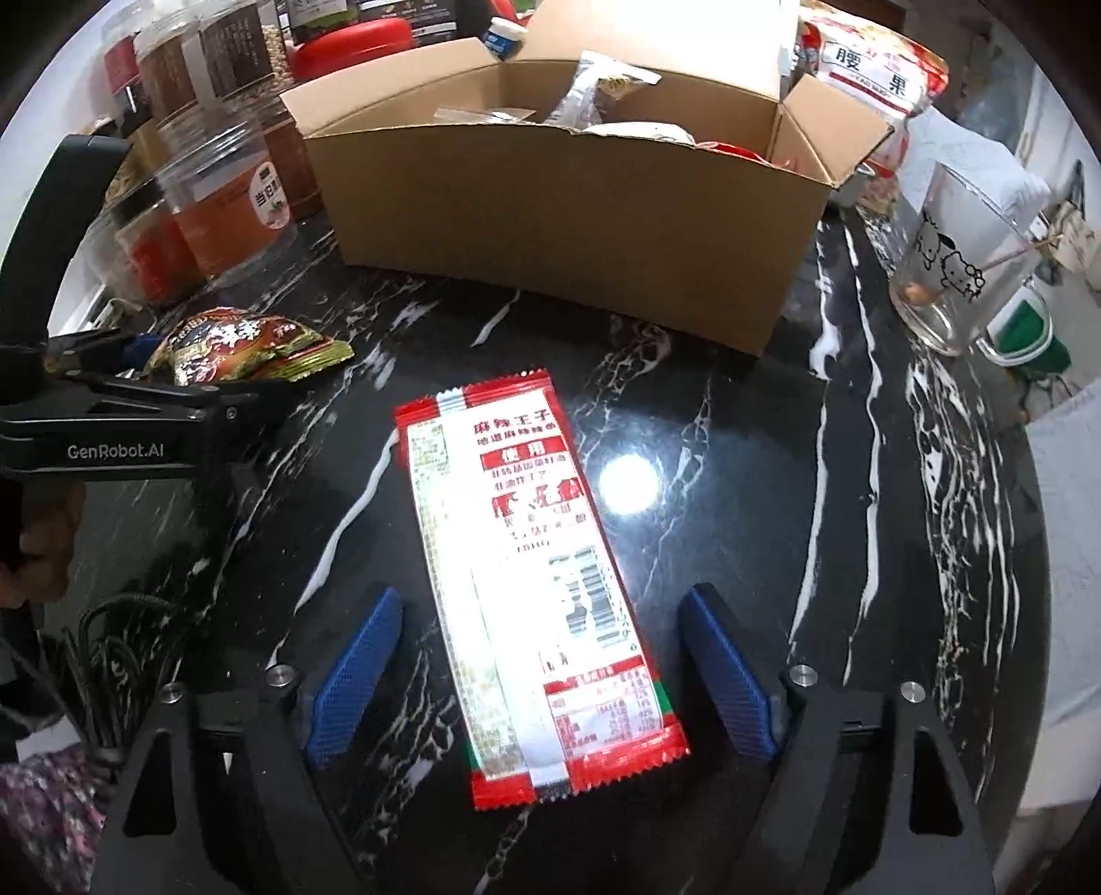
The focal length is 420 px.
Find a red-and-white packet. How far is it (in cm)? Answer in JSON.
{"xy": [563, 700], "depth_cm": 10.0}
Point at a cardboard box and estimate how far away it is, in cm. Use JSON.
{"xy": [682, 237], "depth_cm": 13.2}
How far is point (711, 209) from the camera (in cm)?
11.7
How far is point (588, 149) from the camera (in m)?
0.111
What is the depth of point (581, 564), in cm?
11.8
